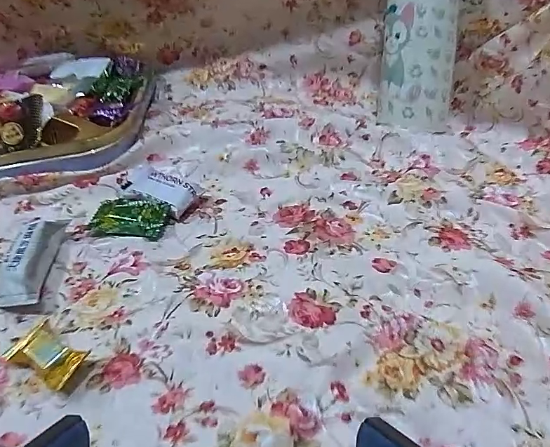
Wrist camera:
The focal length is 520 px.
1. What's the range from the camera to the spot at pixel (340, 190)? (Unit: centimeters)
38.7 centimeters.
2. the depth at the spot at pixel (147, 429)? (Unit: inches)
9.3 inches.
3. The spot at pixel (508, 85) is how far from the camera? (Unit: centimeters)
42.5 centimeters.
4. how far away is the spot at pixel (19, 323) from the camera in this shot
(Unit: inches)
11.6 inches.
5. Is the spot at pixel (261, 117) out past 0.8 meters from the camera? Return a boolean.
False
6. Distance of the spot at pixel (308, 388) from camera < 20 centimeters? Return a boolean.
False
